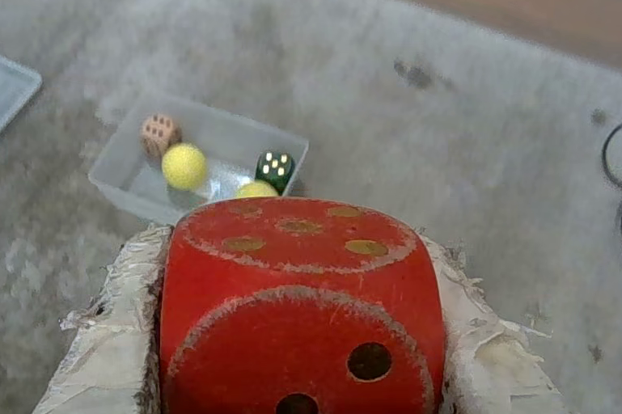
[request] How far away does the tennis ball @ [185, 171] sit from the point where this was shot (cm)? Reply in plain English.
[reply] The tennis ball @ [185, 171] sits about 74.1 cm away.
[request] the tennis ball @ [185, 171] how wide
Answer in cm. Reply in plain English.
[reply] roughly 6.2 cm
